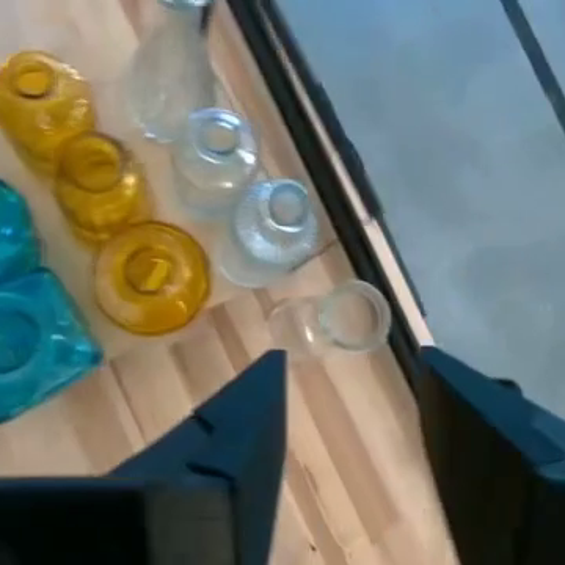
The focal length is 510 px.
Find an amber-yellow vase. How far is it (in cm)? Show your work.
Location: (38, 91)
Opposite edges: (10, 140), (71, 69)
Apparent span = √((71 − 10)² + (140 − 69)²) = 94 px
Actual span ≈ 5.8 cm
Depth = focal length × actual span ÷ apparent span = 510 × 5.8 ÷ 94 = 31.5 cm
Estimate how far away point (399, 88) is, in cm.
153.4
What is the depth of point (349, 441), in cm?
46.1
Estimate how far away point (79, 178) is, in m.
0.282
